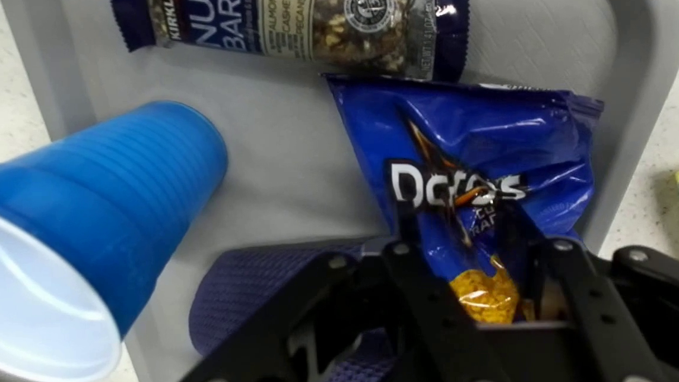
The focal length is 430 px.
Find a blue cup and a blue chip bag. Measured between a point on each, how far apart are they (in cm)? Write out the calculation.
Blue cup: pixel (101, 196), depth ≈ 15.8 cm
Blue chip bag: pixel (462, 147), depth ≈ 16.9 cm
Difference in the image plane ≈ 13.5 cm
Depth difference = 16.9 - 15.8 = 1.1 cm
Distance = √(difference in the image plane² + depth difference²) = √(13.5² + 1.1²) = 13.5 cm
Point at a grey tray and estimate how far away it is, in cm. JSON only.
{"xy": [576, 32], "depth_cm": 18.7}
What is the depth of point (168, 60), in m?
0.225
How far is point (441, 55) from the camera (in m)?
0.191
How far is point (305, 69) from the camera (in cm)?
21.5
